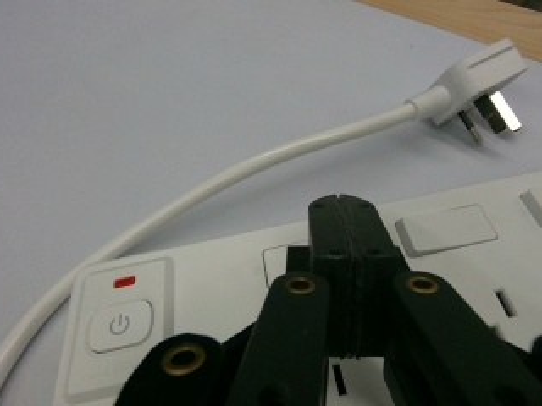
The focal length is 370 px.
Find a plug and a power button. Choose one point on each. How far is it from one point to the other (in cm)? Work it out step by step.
Plug: at (466, 87), depth ~ 15.1 cm
Power button: at (119, 330), depth ~ 10.4 cm
Difference across the image ~ 14.6 cm
Depth difference = 15.1 - 10.4 = 4.7 cm
Total distance = sqrt(difference across the image**2 + depth difference**2) = sqrt(14.6**2 + 4.7**2) = 15.3 cm
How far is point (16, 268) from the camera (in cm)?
15.1
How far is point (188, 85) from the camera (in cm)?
21.7
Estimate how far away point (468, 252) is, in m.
0.113
